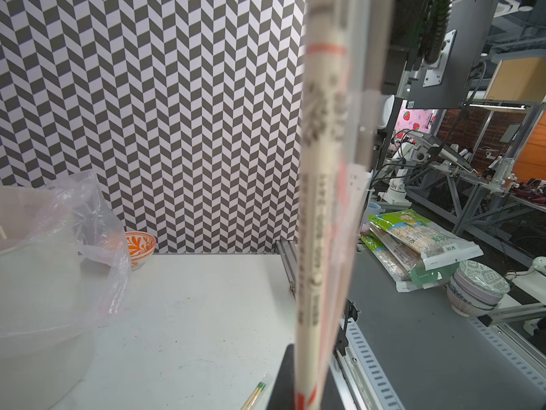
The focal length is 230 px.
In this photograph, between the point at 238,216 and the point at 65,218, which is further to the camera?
the point at 238,216

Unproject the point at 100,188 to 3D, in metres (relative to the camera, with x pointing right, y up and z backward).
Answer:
(-0.239, 0.019, -0.346)

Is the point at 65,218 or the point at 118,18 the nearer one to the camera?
the point at 65,218

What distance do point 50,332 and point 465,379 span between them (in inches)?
26.23

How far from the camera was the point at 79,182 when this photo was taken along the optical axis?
33.7 cm

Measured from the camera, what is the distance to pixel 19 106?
21.02 inches

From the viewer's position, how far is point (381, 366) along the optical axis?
1.361 ft

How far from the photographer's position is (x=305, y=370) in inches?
2.33

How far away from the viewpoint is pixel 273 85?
0.601 metres

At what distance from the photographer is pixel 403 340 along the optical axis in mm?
472

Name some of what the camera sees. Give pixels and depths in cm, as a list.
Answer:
- red-printed sleeve (322, 213): 5.2 cm

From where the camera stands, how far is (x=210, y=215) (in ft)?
2.304

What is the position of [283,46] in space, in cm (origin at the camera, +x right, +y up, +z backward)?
(3.0, 35.2, -57.2)

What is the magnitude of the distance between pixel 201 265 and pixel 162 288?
11.0 centimetres

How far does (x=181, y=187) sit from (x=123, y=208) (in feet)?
0.515

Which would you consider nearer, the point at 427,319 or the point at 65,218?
the point at 65,218

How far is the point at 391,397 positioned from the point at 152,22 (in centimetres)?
81.8

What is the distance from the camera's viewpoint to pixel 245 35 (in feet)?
1.815
